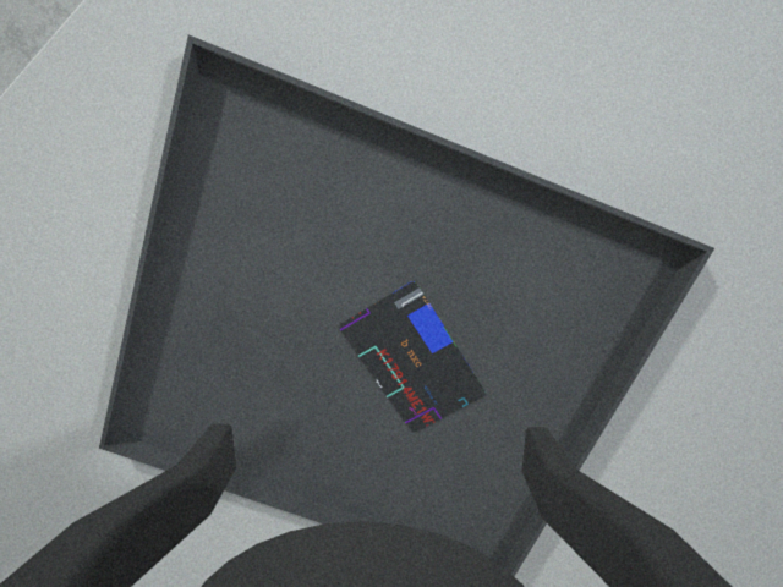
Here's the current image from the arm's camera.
The side of the gripper that the card at [412, 357] is on is the right.
Distance from the fingertips to the tray at [332, 241]: 127 millimeters.
Along the tool axis, the card at [412, 357] sits beyond the tool tip by 108 millimeters.
